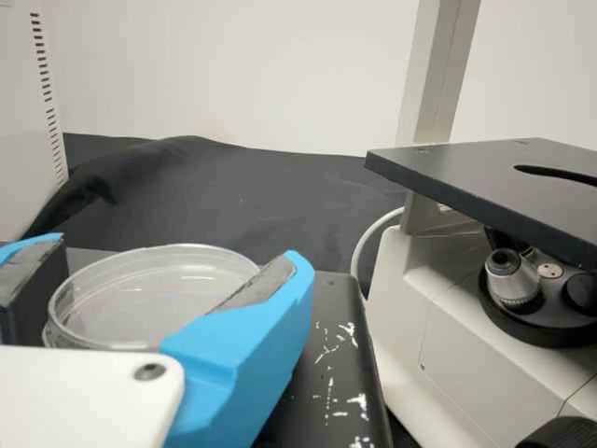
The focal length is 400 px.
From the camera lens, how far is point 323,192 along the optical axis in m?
0.696

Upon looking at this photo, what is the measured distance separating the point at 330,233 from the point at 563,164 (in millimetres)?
340

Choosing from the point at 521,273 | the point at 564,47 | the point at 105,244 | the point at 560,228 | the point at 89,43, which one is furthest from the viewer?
the point at 89,43

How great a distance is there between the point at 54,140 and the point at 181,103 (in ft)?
1.570

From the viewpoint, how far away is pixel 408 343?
275 mm

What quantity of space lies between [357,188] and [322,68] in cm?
34.1

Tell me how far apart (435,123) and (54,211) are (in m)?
0.470

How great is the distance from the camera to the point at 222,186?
2.261 feet

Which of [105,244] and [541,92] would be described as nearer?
[105,244]

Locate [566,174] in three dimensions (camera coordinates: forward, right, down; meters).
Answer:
(0.227, 0.151, -0.028)

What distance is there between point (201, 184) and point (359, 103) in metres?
0.441

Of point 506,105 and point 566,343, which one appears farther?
point 506,105

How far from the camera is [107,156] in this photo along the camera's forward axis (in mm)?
660

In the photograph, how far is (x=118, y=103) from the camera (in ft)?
3.349

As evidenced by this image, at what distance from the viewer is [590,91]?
81.5 centimetres

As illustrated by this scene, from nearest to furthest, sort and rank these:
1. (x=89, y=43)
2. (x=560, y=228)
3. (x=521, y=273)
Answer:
(x=560, y=228), (x=521, y=273), (x=89, y=43)

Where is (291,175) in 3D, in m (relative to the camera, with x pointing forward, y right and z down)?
(0.759, -0.006, -0.092)

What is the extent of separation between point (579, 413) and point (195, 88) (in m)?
0.963

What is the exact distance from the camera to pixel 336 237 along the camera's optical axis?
0.548 m

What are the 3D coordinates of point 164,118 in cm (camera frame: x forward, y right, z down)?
(101.8, -32.4, -26.6)

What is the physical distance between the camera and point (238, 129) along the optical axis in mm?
998

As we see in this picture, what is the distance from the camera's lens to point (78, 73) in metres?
1.004
